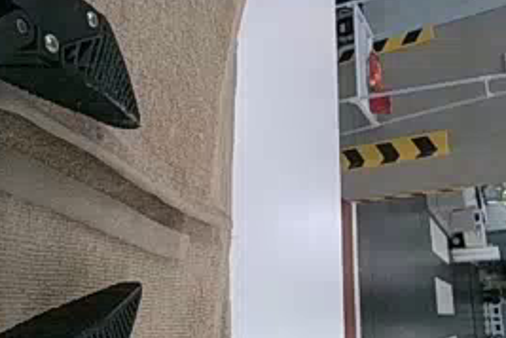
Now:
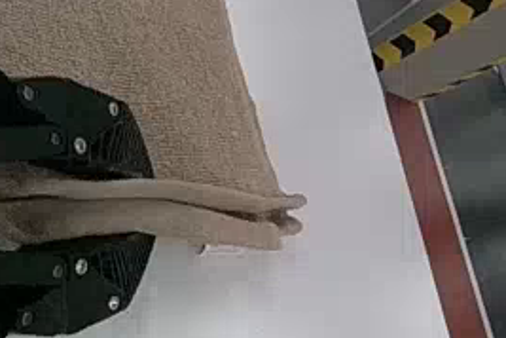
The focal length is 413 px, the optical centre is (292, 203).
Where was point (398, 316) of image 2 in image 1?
out of view
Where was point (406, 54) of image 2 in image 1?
[354, 166]
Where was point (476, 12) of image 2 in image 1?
[421, 153]
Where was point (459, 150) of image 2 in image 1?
[375, 252]
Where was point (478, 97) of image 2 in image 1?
[402, 203]
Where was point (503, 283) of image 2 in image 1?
out of view
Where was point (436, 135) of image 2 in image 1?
[359, 235]
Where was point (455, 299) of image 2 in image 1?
out of view
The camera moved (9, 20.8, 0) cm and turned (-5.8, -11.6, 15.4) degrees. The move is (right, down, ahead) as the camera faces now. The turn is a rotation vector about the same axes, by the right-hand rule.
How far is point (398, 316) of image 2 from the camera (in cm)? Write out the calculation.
In image 1: out of view, so can't triangulate
Depth by eye: about 35.6 cm
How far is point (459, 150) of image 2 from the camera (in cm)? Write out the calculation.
In image 1: (375, 252)
Lens distortion: small
Without the rotation = (375, 252) rotated by (5.8, 11.6, -15.4) degrees = (471, 175)
Shift in y = 175 - 150 = 25 px
Pixels from centre = 175 - 203 = -28 px
Depth = (focal length * move down - pixels from centre * move ahead) / shift = (413 * 20.8 - (-28) * 0) / 25 = (8590.4 - 0) / 25 = 8590.4 / 25 = 343.6 cm
